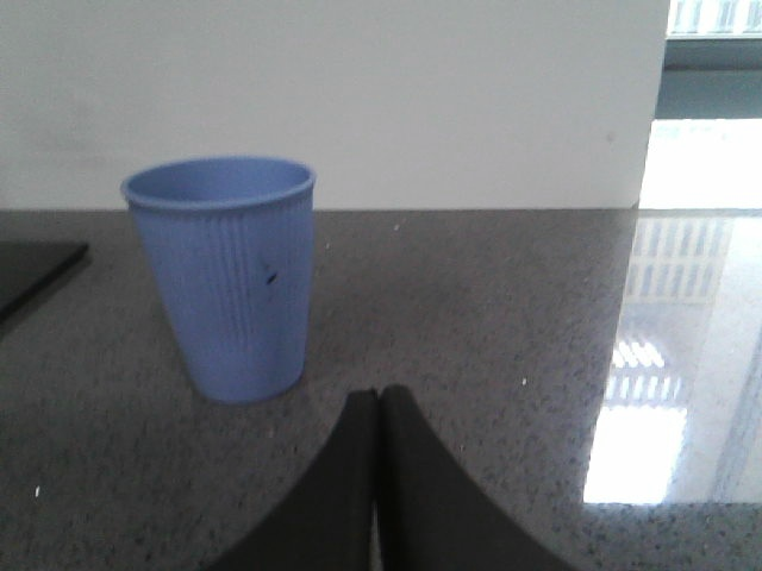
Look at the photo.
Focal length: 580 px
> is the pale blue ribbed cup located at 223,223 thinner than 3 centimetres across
Nope
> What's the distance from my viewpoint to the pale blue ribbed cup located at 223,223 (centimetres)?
It's about 22.3 centimetres away.
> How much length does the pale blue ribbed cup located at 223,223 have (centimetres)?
Roughly 11.8 centimetres.
